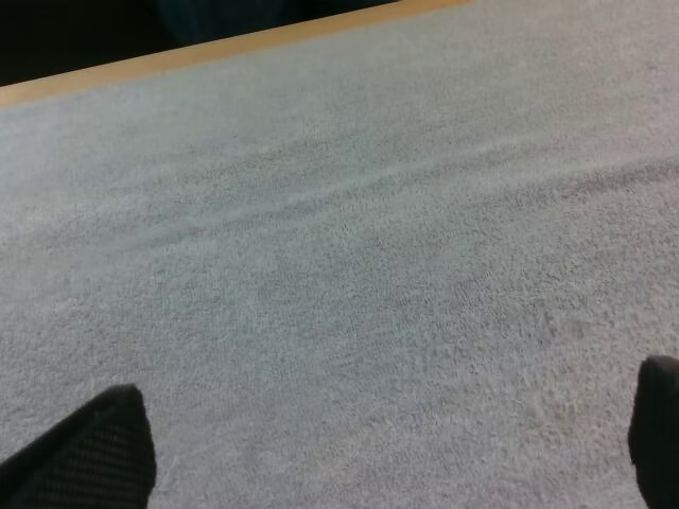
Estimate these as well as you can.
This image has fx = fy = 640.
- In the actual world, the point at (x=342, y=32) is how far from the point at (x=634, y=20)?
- roughly 0.290 m
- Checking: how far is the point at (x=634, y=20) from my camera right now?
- roughly 0.639 m
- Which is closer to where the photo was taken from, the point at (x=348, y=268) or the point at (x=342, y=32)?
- the point at (x=348, y=268)
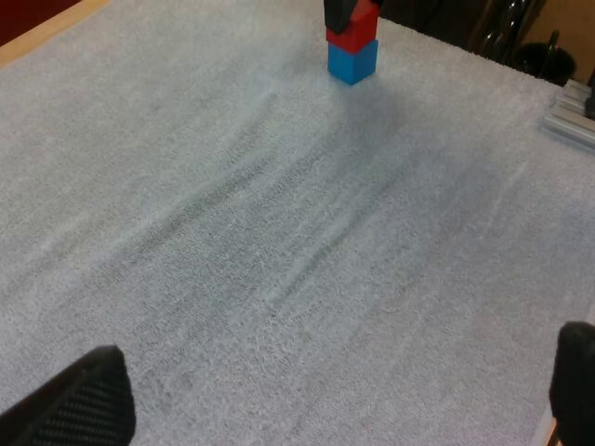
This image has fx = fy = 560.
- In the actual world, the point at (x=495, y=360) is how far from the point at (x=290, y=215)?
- roughly 0.212 m
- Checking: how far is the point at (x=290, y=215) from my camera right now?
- roughly 0.517 m
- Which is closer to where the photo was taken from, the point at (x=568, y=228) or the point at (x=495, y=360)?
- the point at (x=495, y=360)
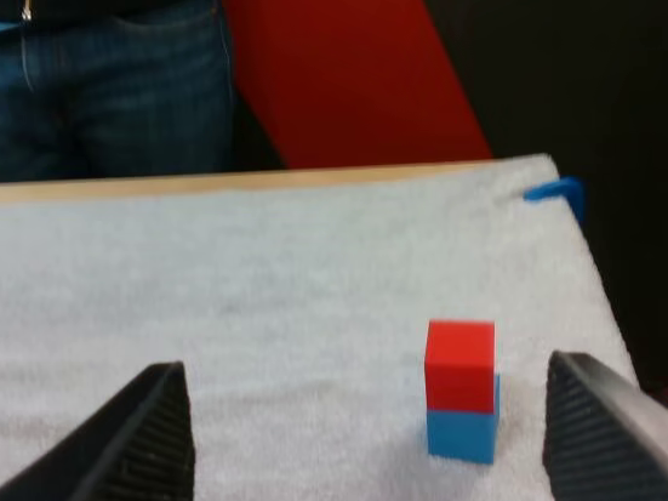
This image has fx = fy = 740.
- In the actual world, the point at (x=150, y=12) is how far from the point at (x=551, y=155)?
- roughly 0.594 m
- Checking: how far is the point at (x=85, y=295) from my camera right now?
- roughly 0.631 m
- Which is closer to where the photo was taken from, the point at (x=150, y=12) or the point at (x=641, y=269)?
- the point at (x=150, y=12)
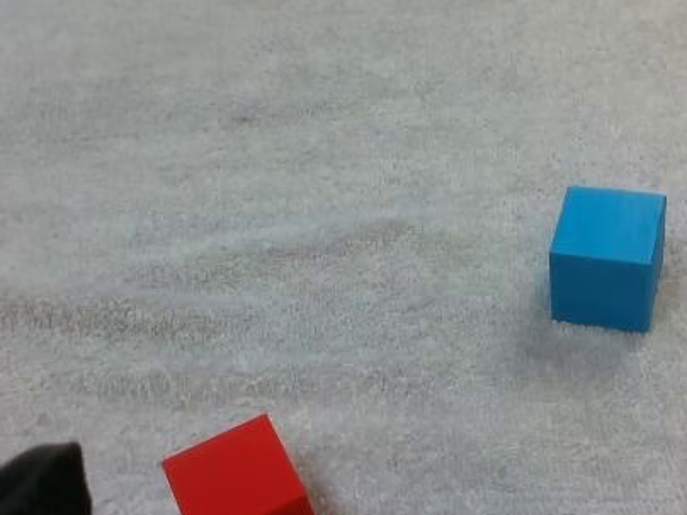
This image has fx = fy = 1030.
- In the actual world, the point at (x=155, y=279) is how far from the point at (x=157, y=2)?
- roughly 0.243 m
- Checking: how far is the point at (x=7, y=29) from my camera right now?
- roughly 0.651 m
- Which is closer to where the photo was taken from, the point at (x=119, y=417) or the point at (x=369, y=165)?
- the point at (x=119, y=417)
